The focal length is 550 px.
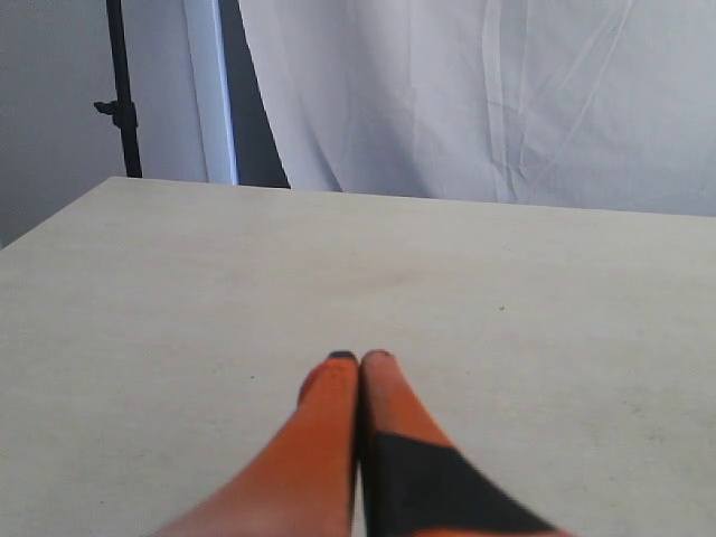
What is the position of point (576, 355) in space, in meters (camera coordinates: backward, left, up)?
(-0.421, -0.167, -0.085)

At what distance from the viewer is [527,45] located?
0.71 metres

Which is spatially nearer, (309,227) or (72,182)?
(309,227)

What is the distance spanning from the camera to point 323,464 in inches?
2.91

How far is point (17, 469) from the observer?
326mm

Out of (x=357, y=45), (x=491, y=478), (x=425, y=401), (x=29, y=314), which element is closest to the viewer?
(x=491, y=478)

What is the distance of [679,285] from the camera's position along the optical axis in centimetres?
50.8

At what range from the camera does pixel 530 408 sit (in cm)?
37.3

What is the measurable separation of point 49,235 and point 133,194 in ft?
0.38

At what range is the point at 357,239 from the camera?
0.57 m

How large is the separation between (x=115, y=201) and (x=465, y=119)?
46.8cm

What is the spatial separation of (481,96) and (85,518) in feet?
2.14

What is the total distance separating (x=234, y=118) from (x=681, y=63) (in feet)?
2.09

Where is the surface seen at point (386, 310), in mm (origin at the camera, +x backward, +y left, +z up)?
(-467, -26, -57)

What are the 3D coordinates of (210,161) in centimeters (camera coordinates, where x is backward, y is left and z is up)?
(-94.4, 24.9, 14.0)

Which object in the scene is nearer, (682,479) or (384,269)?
(682,479)

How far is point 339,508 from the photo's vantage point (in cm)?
6.4

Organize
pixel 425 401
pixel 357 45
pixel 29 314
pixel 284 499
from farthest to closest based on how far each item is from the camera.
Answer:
pixel 357 45 → pixel 29 314 → pixel 425 401 → pixel 284 499

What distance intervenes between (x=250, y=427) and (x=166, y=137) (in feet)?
2.18

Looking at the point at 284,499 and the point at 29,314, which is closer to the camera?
the point at 284,499

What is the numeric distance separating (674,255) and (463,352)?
28.0 centimetres

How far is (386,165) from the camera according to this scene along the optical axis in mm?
829

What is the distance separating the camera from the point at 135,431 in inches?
13.86
